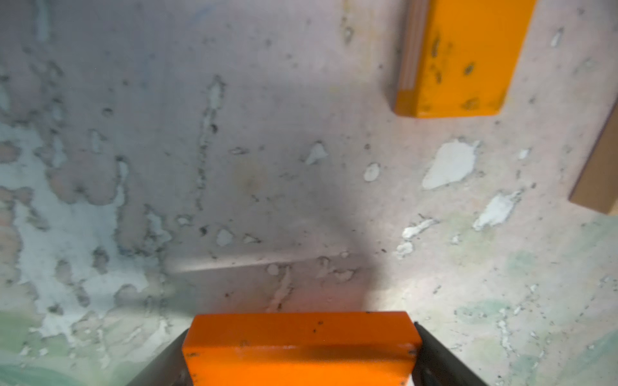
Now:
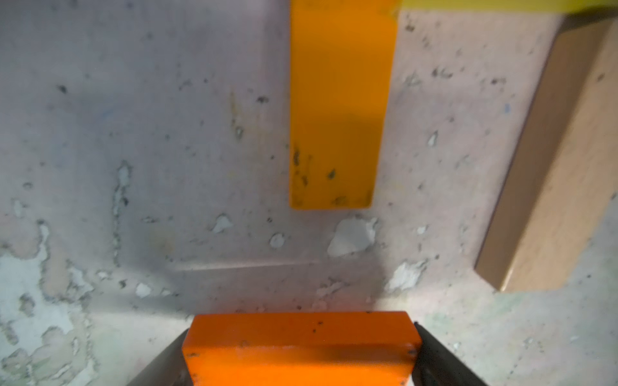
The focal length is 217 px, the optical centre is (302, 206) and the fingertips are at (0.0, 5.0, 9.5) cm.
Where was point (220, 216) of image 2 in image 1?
[315, 144]
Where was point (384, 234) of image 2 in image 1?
[484, 160]
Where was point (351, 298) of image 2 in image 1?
[438, 238]
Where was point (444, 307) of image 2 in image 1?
[530, 244]
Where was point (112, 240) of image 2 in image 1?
[196, 178]
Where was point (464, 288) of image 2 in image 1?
[554, 221]
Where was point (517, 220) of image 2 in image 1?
out of view
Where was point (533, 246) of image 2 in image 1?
out of view
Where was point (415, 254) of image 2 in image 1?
[512, 183]
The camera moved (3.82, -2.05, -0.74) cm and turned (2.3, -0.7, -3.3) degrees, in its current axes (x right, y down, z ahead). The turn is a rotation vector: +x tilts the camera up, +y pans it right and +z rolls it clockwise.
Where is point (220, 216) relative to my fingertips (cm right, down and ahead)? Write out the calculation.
Match in image 1: (315, 144)
Lens distortion: small
With the camera's turn undone = (315, 144) rotated by (-2.3, 0.7, 3.3) degrees = (321, 154)
Disparity in x = 321 − 220 = 101 px
Pixels from centre = 321 − 302 = 19 px
Depth = (focal length × move right − pixels from centre × move ahead) / disparity = (217 × 3.82 − 19 × (-0.74)) / 101 = (828.94 − (-14.06)) / 101 = 843 / 101 = 8.3 cm
Right of the camera = (x − centre x) × depth / focal length = (220 − 302) × 8.3 / 217 = -3.1 cm
Down from the camera = (y − centre y) × depth / focal length = (216 − 206) × 8.3 / 217 = 0.4 cm
From the fingertips = (right, down, depth) − fingertips = (-3.1, 0.4, 8.3) − (0.0, 5.0, 9.5) = (-3.1, -4.6, -1.2) cm
Between the fingers? no
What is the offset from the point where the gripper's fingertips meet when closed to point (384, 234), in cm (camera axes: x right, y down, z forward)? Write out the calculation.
Match in image 1: (484, 160)
Lens distortion: small
With the camera's turn undone = (484, 160) rotated by (-2.3, 0.7, 3.3) degrees = (489, 179)
Disparity in x = 489 − 384 = 105 px
Pixels from centre = 489 − 302 = 187 px
Depth = (focal length × move right − pixels from centre × move ahead) / disparity = (217 × 3.82 − 187 × (-0.74)) / 105 = (828.94 − (-138.38)) / 105 = 967.32 / 105 = 9.2 cm
Right of the camera = (x − centre x) × depth / focal length = (384 − 302) × 9.2 / 217 = 3.5 cm
Down from the camera = (y − centre y) × depth / focal length = (234 − 206) × 9.2 / 217 = 1.2 cm
From the fingertips = (right, down, depth) − fingertips = (3.5, 1.2, 9.2) − (0.0, 5.0, 9.5) = (3.5, -3.8, -0.3) cm
Between the fingers? no
